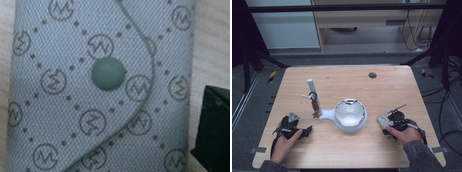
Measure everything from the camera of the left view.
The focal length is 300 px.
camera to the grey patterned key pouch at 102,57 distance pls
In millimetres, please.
Roughly 96mm.
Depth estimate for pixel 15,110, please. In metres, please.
Roughly 0.095m.
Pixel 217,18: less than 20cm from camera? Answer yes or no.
Yes.
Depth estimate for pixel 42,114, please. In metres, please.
Roughly 0.094m.
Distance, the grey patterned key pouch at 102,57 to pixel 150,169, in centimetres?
Roughly 4.0cm.
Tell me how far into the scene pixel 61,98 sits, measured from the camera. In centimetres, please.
Roughly 9.5cm.
